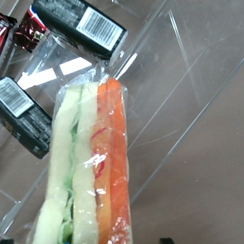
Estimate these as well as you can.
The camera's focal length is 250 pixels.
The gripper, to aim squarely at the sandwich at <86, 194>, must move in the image up.
